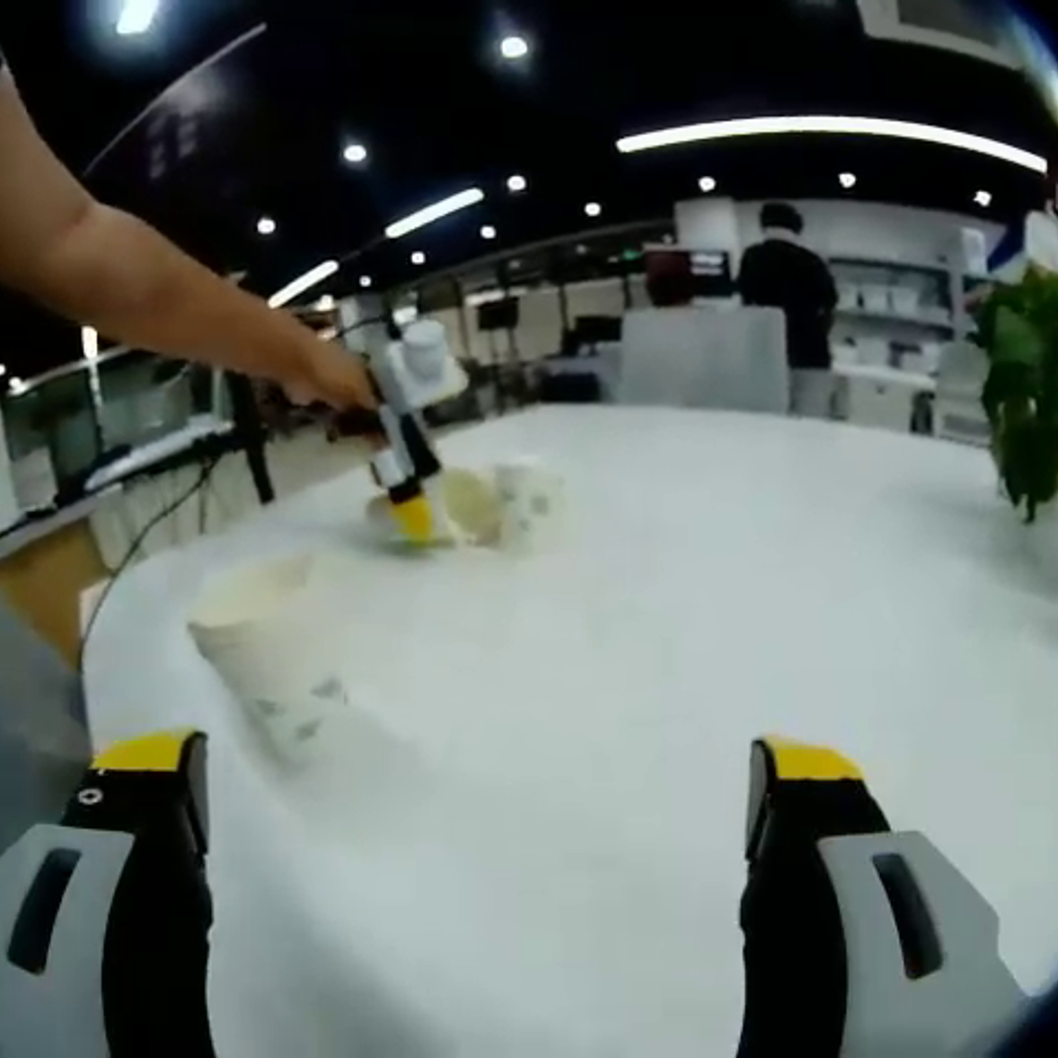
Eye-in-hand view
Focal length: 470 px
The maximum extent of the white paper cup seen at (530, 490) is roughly 0.085 m.
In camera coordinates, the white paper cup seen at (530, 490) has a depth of 0.398 m.
